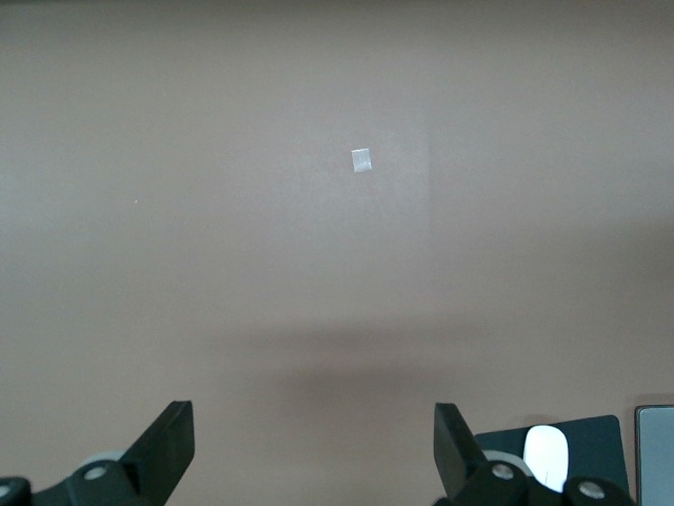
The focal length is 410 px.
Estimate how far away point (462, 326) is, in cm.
57.0
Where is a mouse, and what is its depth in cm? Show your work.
Location: (546, 447)
Endpoints: (523, 458), (568, 458)
Size in the image = 568 - 523 = 45 px
Actual size ~ 6.1 cm
Distance from the camera = focal length * actual size / size in the image = 410 * 6.1 / 45 = 55.6 cm
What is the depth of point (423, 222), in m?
0.565
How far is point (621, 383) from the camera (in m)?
0.564
